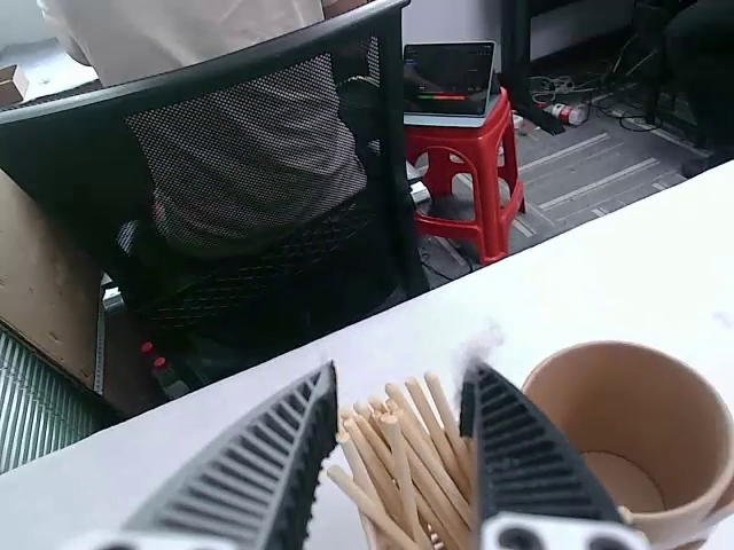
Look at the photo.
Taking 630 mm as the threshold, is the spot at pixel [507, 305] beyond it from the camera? Nope
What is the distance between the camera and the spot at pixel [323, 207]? 79.3 cm
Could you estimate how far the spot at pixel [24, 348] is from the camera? 103.3 cm
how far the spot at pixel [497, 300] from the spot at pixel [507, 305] 1.1 cm
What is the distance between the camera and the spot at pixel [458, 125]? 124.9 cm
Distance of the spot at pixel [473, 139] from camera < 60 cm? Nope
